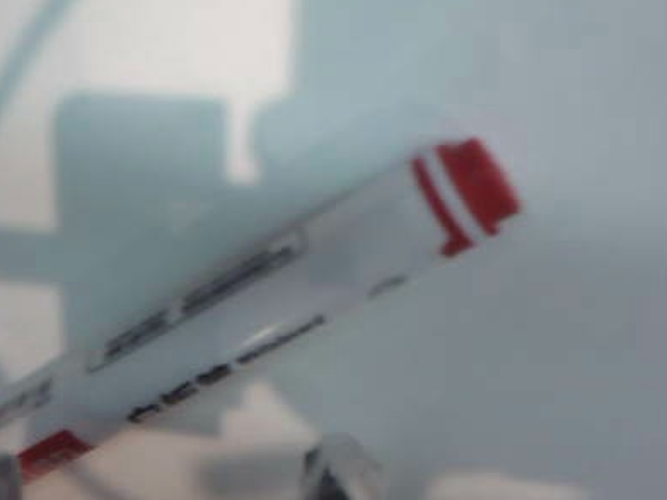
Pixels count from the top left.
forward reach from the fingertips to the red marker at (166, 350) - 3 centimeters
